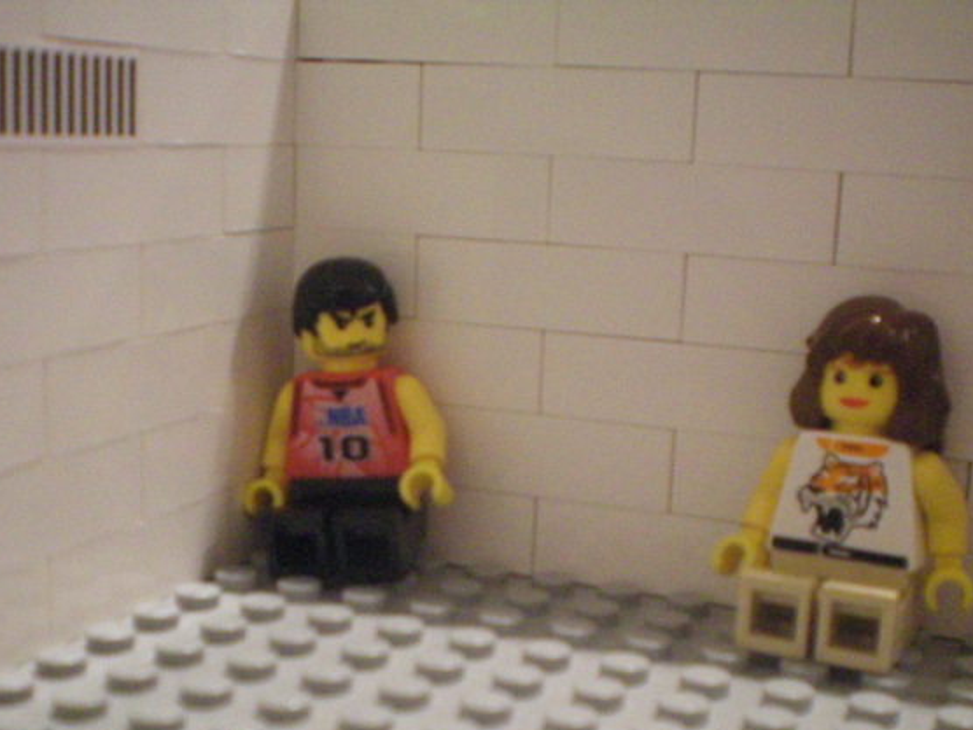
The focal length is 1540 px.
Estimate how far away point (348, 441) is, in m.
0.17
